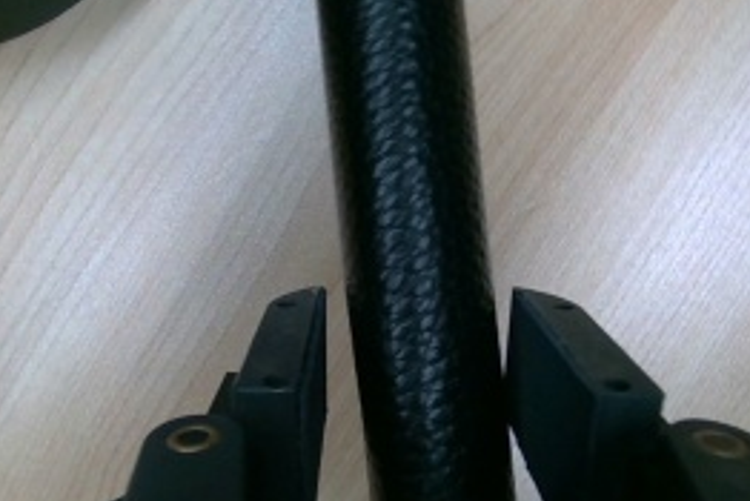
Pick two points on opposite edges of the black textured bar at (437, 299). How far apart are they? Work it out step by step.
Real size ≈ 2.2 cm
Endpoints: (349, 309), (492, 294)
Size in the image = sqrt((492 - 349)^2 + (309 - 294)^2) = 144 px
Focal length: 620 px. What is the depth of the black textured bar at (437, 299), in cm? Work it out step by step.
Distance from the camera = focal length * real size / size in the image = 620 * 2.2 / 144 = 9.5 cm
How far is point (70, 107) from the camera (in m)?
0.18
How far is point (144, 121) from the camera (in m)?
0.18
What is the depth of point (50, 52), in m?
0.18
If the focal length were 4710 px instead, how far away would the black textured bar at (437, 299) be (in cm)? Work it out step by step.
Distance from the camera = focal length * real size / size in the image = 4710 * 2.2 / 144 = 72.0 cm
